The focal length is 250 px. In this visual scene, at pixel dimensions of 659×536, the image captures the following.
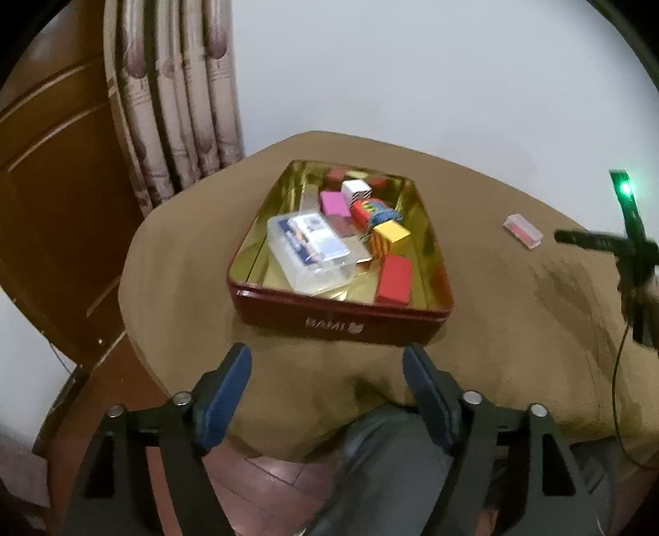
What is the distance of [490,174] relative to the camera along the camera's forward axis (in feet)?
1.771

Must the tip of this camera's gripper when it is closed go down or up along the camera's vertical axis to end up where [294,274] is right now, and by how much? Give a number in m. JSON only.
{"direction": "up", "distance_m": 0.041}

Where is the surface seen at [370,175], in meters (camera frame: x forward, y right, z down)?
(0.340, 0.061, -0.152)

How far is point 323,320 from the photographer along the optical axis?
7.43 inches

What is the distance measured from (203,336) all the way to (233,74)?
2.868 feet

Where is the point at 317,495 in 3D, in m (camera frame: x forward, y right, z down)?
(0.505, -0.028, 0.578)

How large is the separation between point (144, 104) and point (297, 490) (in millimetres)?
1141

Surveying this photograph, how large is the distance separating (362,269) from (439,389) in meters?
0.203

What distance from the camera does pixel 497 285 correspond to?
0.901 ft

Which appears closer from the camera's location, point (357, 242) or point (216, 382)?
point (216, 382)

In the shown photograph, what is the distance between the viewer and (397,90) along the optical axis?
50.5 cm

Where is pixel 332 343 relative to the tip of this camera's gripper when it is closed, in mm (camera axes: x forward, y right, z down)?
(81, 5, 18)

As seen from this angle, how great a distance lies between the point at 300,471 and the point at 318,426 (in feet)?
1.593

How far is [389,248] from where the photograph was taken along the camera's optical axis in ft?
0.853

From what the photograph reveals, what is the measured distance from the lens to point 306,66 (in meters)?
0.537

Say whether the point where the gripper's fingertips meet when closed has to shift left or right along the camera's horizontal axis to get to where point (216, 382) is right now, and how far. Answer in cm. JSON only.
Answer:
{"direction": "left", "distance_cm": 3.9}

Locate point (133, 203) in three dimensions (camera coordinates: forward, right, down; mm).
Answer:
(657, -670, -268)

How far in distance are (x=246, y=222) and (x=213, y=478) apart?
70.5 centimetres

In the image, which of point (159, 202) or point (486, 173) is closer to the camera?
point (486, 173)

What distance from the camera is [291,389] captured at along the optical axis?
222mm

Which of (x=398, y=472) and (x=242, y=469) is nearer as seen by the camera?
(x=398, y=472)

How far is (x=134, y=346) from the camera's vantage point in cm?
33.8

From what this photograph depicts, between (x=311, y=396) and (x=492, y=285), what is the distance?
0.831 ft

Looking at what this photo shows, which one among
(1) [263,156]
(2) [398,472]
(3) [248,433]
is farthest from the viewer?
(1) [263,156]

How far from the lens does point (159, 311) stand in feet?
0.897

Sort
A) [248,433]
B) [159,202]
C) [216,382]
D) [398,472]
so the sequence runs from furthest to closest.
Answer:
[159,202], [248,433], [398,472], [216,382]

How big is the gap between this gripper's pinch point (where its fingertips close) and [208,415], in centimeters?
7.5
